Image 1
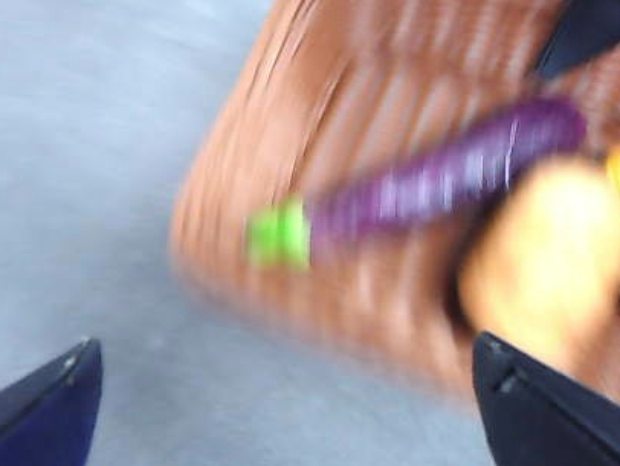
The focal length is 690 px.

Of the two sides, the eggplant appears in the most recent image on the right.
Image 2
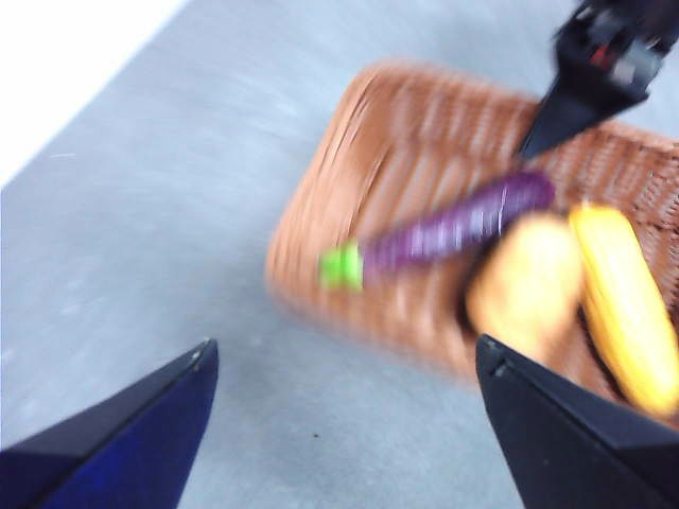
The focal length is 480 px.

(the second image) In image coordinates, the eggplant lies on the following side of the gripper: right.
